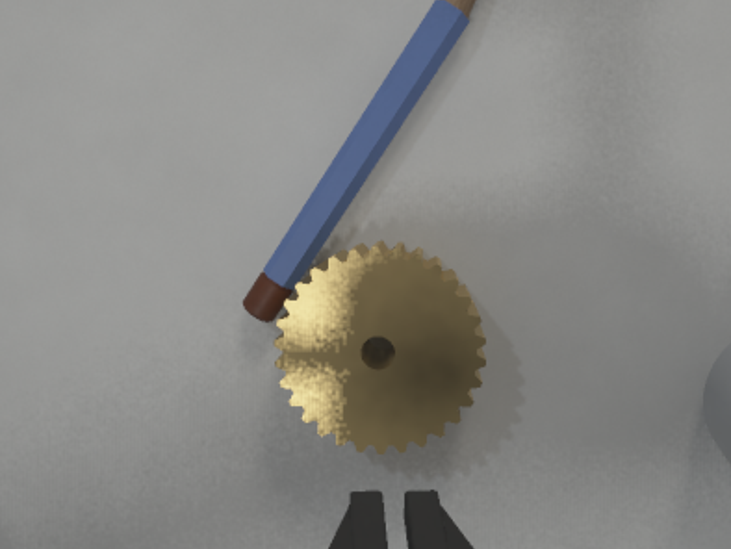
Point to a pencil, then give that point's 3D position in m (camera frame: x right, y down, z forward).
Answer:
(370,138), at (0.001, -0.036, 0.182)

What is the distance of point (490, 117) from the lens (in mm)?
189

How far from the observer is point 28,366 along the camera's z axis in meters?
0.210

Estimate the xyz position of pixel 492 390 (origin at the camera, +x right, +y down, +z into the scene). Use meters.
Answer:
(0.037, 0.034, 0.198)

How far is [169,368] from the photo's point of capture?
0.206m

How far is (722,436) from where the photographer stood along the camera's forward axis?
0.176 metres

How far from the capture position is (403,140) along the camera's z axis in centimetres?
19.2

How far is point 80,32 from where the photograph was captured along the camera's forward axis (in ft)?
0.643

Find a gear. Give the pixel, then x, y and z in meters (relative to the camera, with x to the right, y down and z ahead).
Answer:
(368, 375), at (0.001, 0.026, 0.176)

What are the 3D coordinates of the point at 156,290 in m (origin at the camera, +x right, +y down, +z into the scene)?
(-0.064, 0.005, 0.203)

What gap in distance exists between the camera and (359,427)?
17.8 centimetres

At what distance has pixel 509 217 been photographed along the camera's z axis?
0.192 meters
